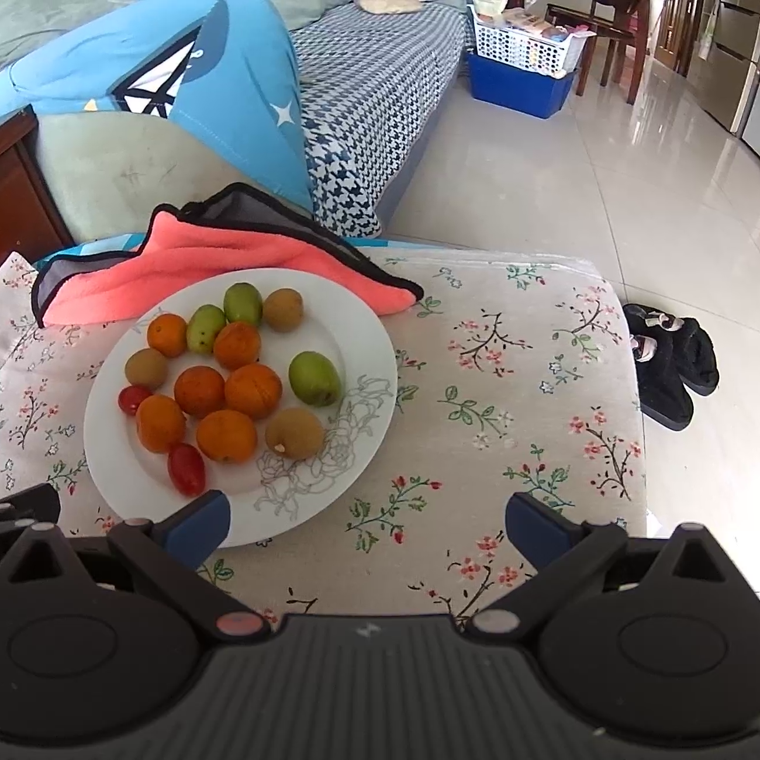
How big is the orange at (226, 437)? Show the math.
Physical size ~ 2.8 cm
Endpoints: (226, 409), (226, 462)
Size in pixels = 462 - 409 = 53 px
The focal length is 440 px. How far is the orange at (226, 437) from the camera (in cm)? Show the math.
Distance from the camera = focal length * physical size / size in pixels = 440 * 2.8 / 53 = 23.2 cm
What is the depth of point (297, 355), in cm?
24.8
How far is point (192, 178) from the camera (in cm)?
33.8
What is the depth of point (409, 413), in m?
0.26
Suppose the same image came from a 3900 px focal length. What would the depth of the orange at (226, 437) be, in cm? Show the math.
Distance from the camera = focal length * physical size / size in pixels = 3900 * 2.8 / 53 = 206.0 cm
